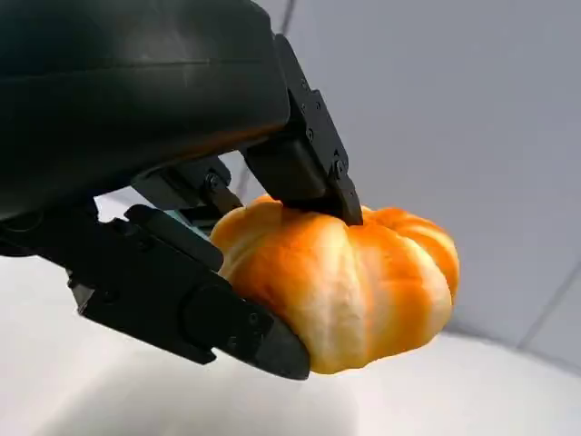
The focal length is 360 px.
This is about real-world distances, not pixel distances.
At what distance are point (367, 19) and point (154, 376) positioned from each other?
34.4 cm

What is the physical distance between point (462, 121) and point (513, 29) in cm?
8.2

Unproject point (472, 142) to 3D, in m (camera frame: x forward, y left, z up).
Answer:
(0.338, -0.168, 0.074)

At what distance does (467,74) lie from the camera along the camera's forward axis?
319mm

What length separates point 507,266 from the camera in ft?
1.219

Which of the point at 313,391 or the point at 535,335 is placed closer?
the point at 313,391

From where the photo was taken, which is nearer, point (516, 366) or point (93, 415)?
point (93, 415)

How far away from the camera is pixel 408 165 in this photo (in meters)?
0.364

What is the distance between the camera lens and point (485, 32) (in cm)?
30.4

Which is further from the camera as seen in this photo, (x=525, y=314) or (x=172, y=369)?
(x=525, y=314)

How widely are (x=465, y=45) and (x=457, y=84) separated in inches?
1.25

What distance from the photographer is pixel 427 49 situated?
0.321 m

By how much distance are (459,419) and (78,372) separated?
0.293m

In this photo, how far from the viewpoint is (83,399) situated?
0.727 ft

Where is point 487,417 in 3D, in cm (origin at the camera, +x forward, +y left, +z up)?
(30.2, -16.4, -17.0)

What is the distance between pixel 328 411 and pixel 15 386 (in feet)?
0.674

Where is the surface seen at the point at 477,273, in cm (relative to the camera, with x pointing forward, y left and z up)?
(38.5, -19.7, -5.9)

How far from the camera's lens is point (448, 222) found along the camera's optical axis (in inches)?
14.69

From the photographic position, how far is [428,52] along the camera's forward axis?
32.2cm

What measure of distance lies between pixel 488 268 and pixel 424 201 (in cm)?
10.1

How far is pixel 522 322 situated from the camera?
39.5 centimetres
